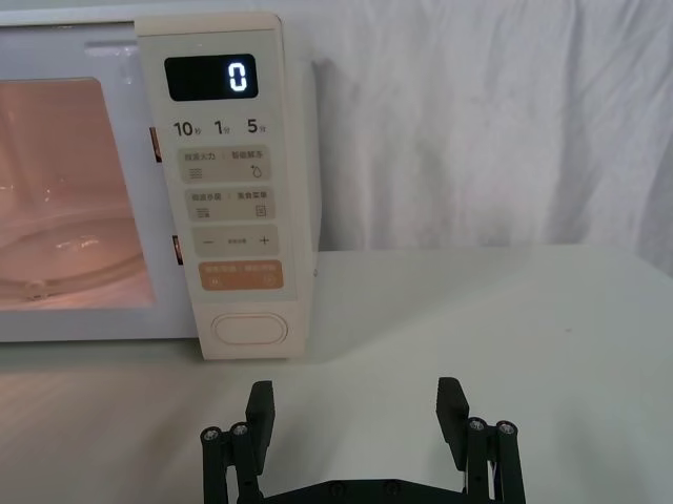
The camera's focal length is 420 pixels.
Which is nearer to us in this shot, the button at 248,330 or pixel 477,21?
button at 248,330
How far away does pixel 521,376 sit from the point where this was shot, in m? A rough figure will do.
0.32
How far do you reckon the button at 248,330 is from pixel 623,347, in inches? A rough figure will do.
12
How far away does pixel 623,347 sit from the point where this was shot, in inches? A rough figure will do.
13
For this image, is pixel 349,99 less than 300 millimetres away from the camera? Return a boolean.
False
